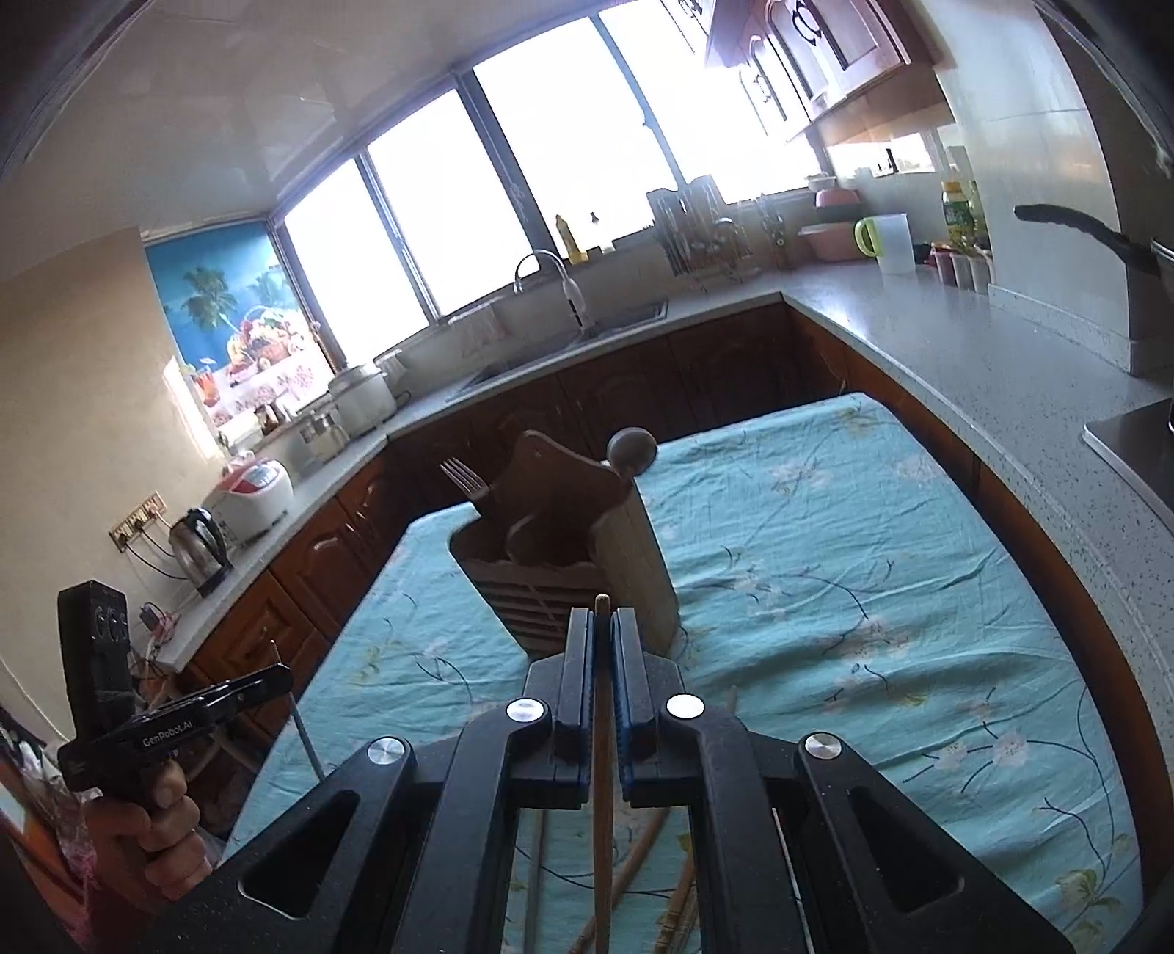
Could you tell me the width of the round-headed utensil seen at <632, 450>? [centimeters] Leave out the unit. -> 3.3
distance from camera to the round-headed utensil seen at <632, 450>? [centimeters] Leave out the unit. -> 30.4
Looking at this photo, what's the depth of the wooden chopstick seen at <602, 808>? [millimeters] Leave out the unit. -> 97
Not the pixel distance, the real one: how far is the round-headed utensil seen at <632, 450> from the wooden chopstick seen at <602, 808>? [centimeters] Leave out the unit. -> 23.7
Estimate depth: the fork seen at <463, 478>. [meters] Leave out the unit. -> 0.373
